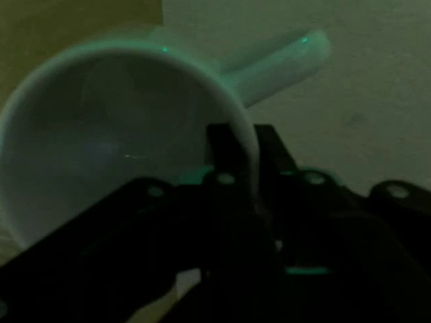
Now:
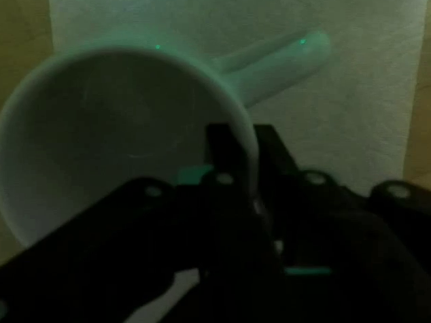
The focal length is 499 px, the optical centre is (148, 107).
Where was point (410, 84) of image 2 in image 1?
out of view
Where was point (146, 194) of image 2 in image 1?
on the gripper
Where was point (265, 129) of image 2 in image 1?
on the gripper
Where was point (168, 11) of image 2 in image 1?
out of view
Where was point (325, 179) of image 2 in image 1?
on the gripper
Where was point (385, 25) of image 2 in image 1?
out of view
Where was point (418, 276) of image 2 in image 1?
on the gripper
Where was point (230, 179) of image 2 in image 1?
on the gripper
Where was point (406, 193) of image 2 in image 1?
on the gripper
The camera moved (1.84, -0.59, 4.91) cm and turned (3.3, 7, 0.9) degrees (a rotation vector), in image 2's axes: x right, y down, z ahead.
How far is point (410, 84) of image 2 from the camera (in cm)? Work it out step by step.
Same point in image 1: out of view, so can't triangulate
Estimated depth: about 24.3 cm
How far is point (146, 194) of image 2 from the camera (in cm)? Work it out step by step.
Same point in image 1: it moves with the camera, so can't triangulate
Estimated depth: about 11.8 cm
